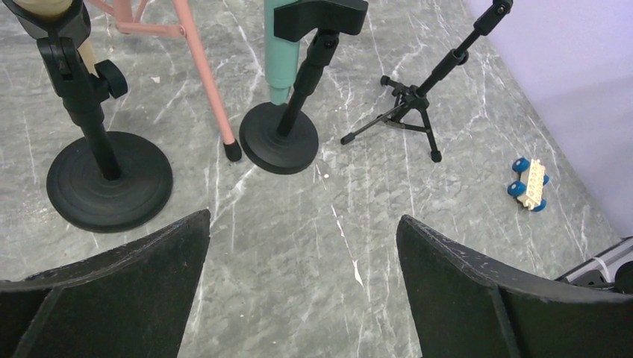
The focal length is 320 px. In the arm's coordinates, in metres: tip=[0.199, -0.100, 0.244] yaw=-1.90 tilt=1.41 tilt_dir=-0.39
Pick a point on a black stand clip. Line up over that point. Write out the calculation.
Black stand clip: at (278, 130)
Spot straight below the gripper: (229, 296)
Error right in the image ≈ 0.030 m
Error up in the image ≈ 0.207 m
Image right, in the arm's axes = (cos(yaw), sin(yaw)) = (cos(-1.90), sin(-1.90)) = (-0.323, -0.946)
Image up, in the arm's axes = (-sin(yaw), cos(yaw)) = (0.946, -0.323)
Move = error right · image right + error up · image up = 0.030 · (-0.323, -0.946) + 0.207 · (0.946, -0.323) = (0.186, -0.095) m
Target = tip + move = (0.199, -0.100) + (0.186, -0.095) = (0.385, -0.195) m
Distance to move = √(0.186² + (-0.095)²) = 0.209 m
Lined up already (within 0.02 m)? 0.209 ≥ 0.02, so no
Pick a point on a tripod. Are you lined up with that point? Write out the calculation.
Tripod: at (410, 95)
Spot straight below the gripper: (229, 296)
Error right in the image ≈ 0.204 m
Error up in the image ≈ 0.279 m
Image right, in the arm's axes = (cos(yaw), sin(yaw)) = (cos(-1.90), sin(-1.90)) = (-0.323, -0.946)
Image up, in the arm's axes = (-sin(yaw), cos(yaw)) = (0.946, -0.323)
Move = error right · image right + error up · image up = 0.204 · (-0.323, -0.946) + 0.279 · (0.946, -0.323) = (0.198, -0.283) m
Target = tip + move = (0.199, -0.100) + (0.198, -0.283) = (0.397, -0.383) m
Distance to move = √(0.198² + (-0.283)²) = 0.345 m
Lined up (within 0.02 m)? 0.345 ≥ 0.02, so no
